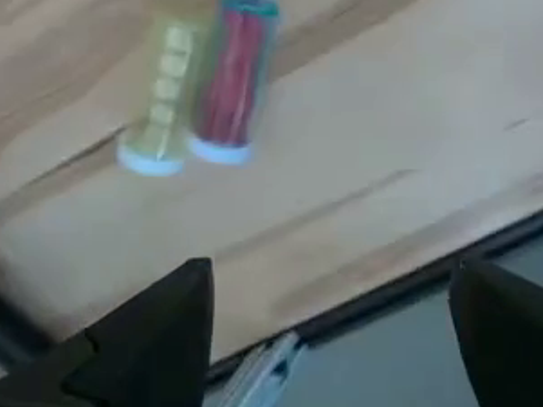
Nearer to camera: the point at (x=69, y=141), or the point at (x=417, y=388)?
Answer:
The point at (x=69, y=141)
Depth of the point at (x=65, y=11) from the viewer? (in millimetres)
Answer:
221 millimeters
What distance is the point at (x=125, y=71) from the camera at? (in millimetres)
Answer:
235 millimeters
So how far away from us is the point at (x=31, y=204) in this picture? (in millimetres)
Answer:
269 millimeters
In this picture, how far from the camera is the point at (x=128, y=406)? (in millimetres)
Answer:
65 millimeters
